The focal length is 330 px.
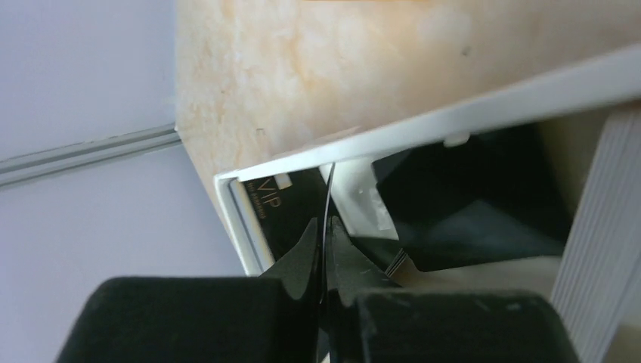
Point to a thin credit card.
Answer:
(324, 213)

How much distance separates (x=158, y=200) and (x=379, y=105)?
0.495 meters

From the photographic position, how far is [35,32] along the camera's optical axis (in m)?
0.339

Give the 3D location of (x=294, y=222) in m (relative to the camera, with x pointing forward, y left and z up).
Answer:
(0.215, 0.021, -0.027)

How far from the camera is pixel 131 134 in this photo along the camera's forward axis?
0.551 meters

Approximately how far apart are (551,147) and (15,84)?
520 millimetres

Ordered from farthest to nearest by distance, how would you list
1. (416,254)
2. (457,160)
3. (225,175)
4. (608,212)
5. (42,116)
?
(42,116), (225,175), (416,254), (457,160), (608,212)

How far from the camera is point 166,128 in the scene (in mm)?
584

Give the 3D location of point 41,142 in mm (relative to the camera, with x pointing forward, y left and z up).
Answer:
(467, 411, 56)

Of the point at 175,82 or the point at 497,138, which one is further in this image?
the point at 175,82

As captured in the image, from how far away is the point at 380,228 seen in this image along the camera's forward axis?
0.629ft

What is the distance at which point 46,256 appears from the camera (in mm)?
459

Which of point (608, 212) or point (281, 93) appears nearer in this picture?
point (608, 212)

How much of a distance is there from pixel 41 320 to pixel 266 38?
475 millimetres

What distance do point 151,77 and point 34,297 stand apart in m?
0.338

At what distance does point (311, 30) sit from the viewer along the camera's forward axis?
0.653ft

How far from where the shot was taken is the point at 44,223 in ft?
1.562

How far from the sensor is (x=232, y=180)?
23.4 cm

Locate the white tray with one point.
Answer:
(453, 122)
